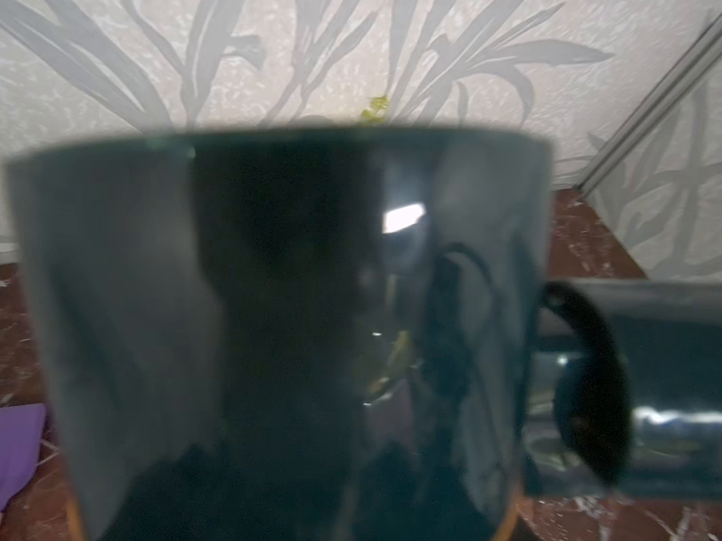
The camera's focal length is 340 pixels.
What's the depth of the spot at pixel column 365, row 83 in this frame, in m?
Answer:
0.471
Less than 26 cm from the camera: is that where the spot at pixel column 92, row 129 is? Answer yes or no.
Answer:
No
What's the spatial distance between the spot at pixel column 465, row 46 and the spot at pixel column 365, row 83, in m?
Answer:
0.142
